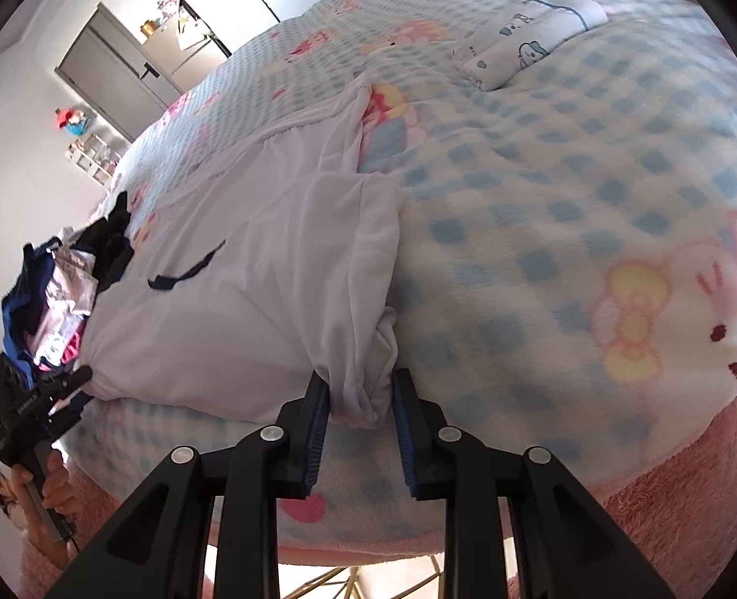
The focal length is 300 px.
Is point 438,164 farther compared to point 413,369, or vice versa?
point 438,164

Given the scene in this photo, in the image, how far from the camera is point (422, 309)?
129mm

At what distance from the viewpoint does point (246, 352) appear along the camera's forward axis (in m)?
0.14

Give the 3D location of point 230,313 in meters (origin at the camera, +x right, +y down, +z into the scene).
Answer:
(-0.074, 0.007, 0.151)

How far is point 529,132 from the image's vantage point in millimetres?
146

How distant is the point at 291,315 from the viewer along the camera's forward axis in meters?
0.13

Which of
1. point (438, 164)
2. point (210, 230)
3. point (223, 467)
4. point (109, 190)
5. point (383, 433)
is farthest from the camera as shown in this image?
point (109, 190)

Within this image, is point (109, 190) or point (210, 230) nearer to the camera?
point (210, 230)

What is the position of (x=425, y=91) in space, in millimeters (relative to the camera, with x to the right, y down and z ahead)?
(58, -205, 241)

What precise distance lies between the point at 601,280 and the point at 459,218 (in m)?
0.07

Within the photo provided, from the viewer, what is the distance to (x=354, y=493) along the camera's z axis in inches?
4.67

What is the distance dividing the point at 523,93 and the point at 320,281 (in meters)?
0.21

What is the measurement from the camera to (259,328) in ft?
0.47

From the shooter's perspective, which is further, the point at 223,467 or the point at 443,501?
the point at 443,501

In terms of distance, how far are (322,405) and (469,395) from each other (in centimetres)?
5.8

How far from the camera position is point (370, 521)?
0.364 feet

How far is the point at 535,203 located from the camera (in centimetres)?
12.2

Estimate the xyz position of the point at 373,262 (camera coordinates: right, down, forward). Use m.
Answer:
(0.002, -0.015, 0.123)

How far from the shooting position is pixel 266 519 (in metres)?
0.05

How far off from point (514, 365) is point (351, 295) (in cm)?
6.9

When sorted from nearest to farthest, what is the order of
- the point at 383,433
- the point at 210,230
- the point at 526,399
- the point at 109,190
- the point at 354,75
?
the point at 526,399 < the point at 383,433 < the point at 210,230 < the point at 354,75 < the point at 109,190

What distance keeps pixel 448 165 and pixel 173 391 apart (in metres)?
0.22

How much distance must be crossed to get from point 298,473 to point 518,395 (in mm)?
82
